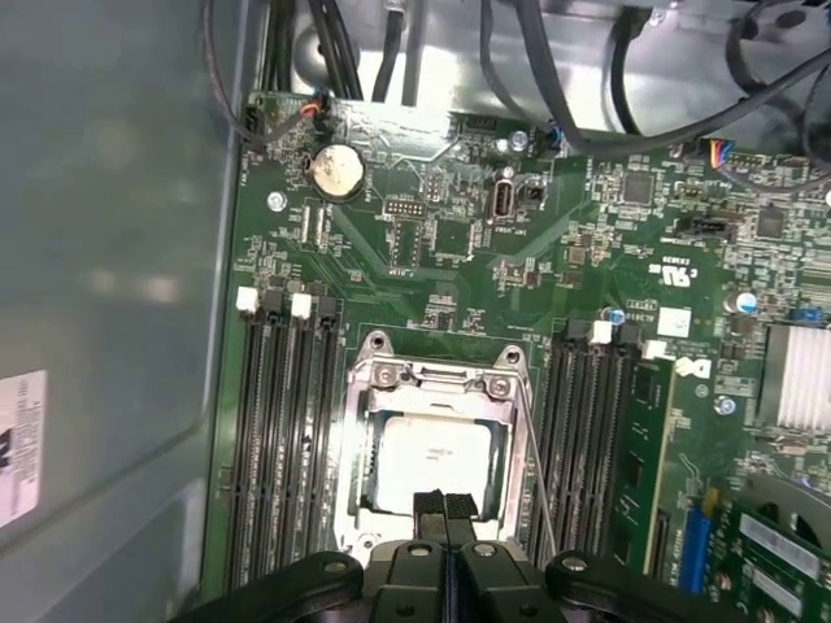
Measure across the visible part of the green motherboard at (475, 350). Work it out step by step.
Actual size ~ 22.9 cm
Endpoints: (223, 350), (765, 350)
Apparent size = 765 - 223 = 542 px
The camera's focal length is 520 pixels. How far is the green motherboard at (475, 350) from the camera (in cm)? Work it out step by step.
Depth = focal length * actual size / apparent size = 520 * 22.9 / 542 = 22.0 cm
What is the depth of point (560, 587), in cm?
10.6
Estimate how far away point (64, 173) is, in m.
0.11
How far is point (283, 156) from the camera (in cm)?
21.0
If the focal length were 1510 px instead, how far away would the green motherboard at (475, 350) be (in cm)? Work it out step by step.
Depth = focal length * actual size / apparent size = 1510 * 22.9 / 542 = 63.8 cm
